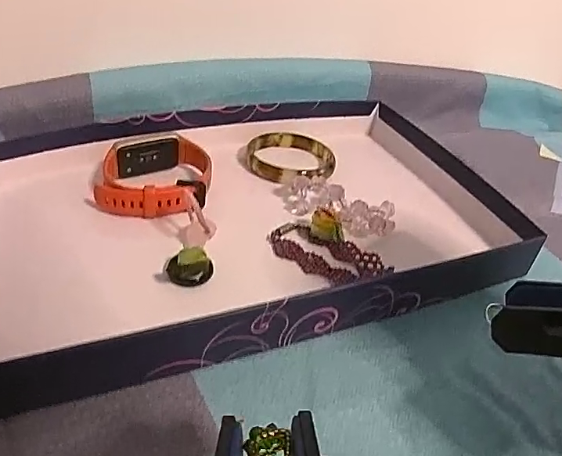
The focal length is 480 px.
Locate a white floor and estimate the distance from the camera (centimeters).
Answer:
(70, 278), 21.7 centimeters

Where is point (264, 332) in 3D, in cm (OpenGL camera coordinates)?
(-0.6, -4.2, -18.9)

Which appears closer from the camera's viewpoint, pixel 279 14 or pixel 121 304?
pixel 121 304

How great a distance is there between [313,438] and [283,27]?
375 mm

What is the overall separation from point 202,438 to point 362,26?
398 millimetres

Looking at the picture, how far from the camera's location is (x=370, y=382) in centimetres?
19.2

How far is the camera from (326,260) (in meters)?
0.252

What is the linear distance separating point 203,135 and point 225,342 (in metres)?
0.186

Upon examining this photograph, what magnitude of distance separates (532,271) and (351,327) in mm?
144

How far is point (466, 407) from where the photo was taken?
7.34 inches

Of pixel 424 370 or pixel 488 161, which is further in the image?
pixel 488 161

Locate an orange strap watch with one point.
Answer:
(153, 181)

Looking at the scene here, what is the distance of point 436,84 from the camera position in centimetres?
48.3

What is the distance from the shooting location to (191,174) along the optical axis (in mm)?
304

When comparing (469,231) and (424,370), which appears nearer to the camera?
(424,370)

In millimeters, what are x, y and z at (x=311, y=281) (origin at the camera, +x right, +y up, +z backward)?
(15, -27, -237)

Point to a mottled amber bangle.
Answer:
[290, 158]

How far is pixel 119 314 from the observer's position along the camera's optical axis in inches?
7.98

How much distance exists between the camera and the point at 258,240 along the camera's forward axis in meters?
0.257

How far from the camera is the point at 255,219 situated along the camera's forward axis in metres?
0.273
